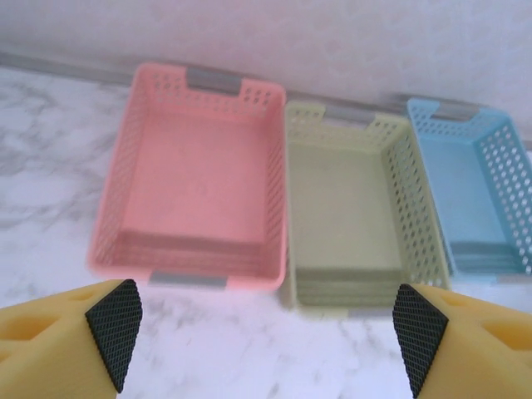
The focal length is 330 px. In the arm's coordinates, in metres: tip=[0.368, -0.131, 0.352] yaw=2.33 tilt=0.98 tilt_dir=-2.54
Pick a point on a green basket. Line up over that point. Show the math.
Green basket: pixel (366, 283)
Where the gripper would land: (205, 341)
Offset right in the image ≈ 0.221 m
Offset up in the image ≈ 0.083 m
Image right, in the arm's axes = (cos(yaw), sin(yaw)) = (cos(2.33), sin(2.33)) = (-0.688, 0.725)
Image up, in the arm's axes = (-sin(yaw), cos(yaw)) = (-0.725, -0.688)
Move = offset right × image right + offset up × image up = 0.221 × (-0.688, 0.725) + 0.083 × (-0.725, -0.688) = (-0.212, 0.103) m
Target = tip + move = (0.368, -0.131) + (-0.212, 0.103) = (0.156, -0.028) m
Distance to move = √((-0.212)² + 0.103²) = 0.236 m
Lined up before the move (within 0.02 m)? 0.236 ≥ 0.02, so no
